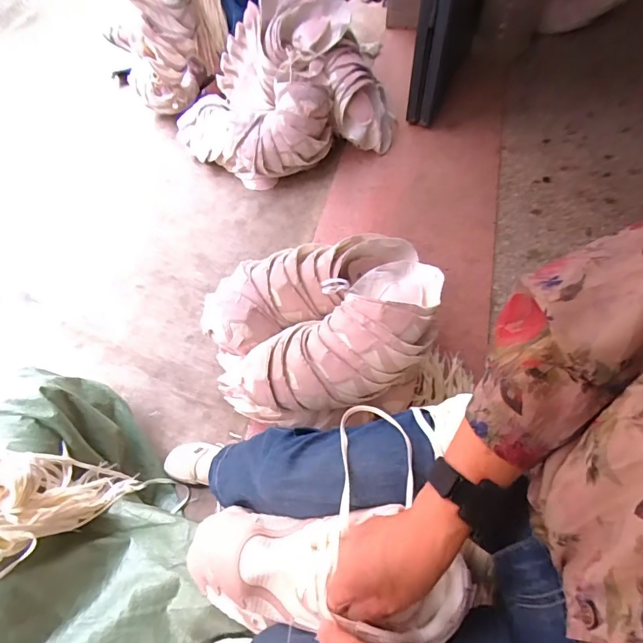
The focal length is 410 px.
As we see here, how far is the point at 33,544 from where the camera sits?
23.65 inches

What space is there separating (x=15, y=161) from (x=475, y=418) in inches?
88.26

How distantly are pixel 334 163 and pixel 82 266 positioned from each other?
877 millimetres

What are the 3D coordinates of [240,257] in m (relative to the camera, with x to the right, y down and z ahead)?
(-0.237, -0.187, 1.191)

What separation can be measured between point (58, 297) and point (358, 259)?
0.945 metres

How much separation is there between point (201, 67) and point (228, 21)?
30.9 cm

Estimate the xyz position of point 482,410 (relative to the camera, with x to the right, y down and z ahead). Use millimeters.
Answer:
(124, 69, 314)

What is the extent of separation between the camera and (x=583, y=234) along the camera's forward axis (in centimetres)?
114.0

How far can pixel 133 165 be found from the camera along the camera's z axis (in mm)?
1641

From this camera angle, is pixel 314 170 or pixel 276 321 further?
pixel 314 170

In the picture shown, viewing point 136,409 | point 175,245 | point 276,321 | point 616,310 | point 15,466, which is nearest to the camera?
point 616,310

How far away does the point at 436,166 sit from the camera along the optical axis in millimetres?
1316

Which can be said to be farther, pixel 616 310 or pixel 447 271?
pixel 447 271

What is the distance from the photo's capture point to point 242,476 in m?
0.564

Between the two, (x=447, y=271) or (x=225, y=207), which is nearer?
(x=447, y=271)

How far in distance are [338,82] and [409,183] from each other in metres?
0.385

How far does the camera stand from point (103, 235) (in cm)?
135.9

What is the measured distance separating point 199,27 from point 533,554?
1.740 m

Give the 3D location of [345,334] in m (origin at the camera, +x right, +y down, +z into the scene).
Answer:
(0.042, 0.022, 0.703)

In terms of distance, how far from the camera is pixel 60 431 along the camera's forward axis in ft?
2.373

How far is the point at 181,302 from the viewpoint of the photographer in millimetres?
1157

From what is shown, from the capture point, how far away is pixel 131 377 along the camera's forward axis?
1046 mm

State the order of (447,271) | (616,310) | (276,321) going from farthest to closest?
(447,271), (276,321), (616,310)
